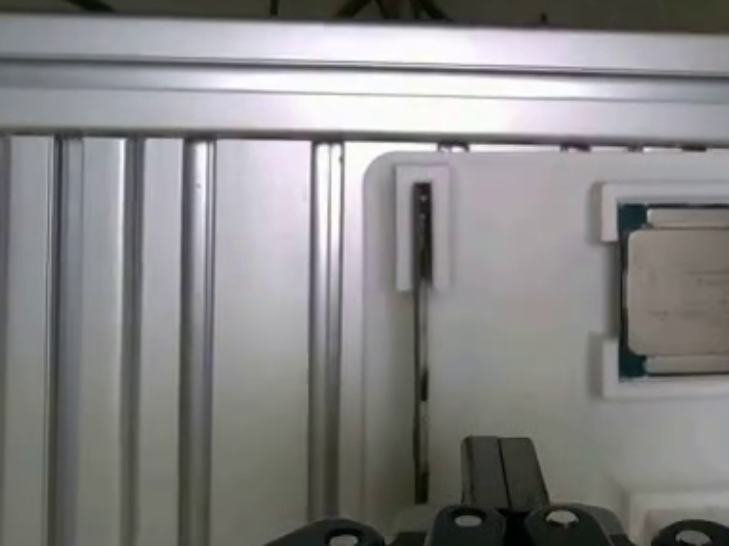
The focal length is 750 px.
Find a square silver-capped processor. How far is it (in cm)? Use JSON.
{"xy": [693, 290], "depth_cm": 22.4}
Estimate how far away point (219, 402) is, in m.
0.231
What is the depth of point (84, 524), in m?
0.226
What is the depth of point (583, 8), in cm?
112.4
